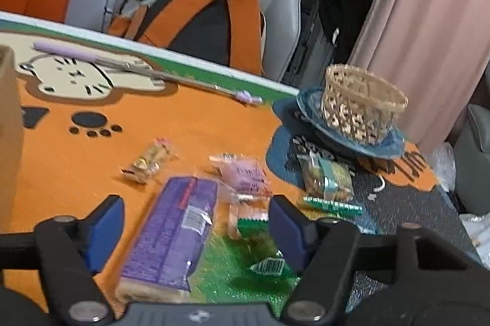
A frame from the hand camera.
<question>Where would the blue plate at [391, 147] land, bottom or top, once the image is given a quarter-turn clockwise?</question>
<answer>bottom</answer>
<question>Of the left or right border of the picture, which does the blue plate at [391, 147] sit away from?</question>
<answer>left</answer>
